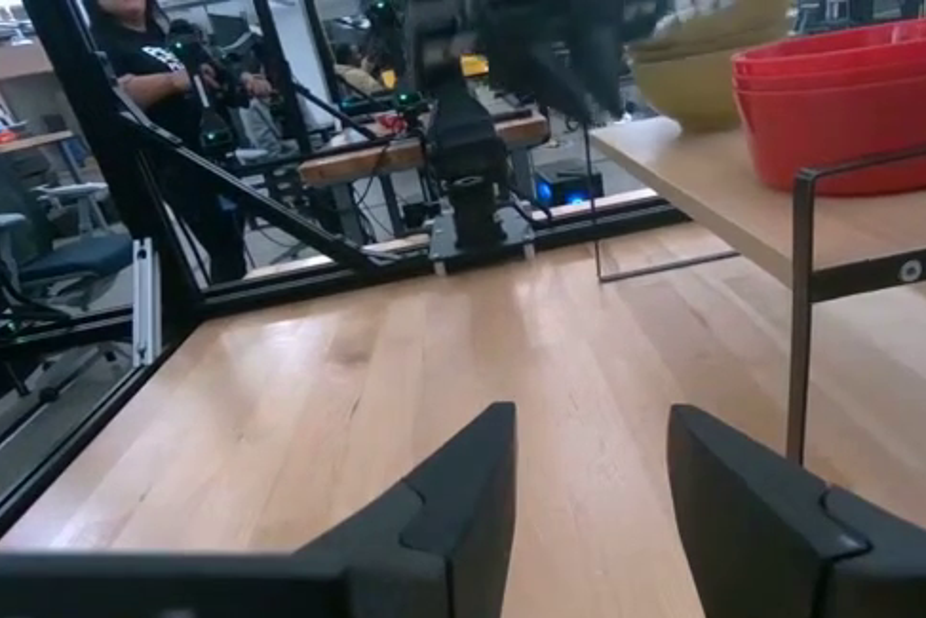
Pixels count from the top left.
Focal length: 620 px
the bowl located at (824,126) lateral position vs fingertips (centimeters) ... 10.4 to the right
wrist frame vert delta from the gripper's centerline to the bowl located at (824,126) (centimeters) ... 5.1 up
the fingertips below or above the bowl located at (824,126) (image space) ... below
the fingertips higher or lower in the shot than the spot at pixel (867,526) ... higher
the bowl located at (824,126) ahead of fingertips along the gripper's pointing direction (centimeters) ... 16.5
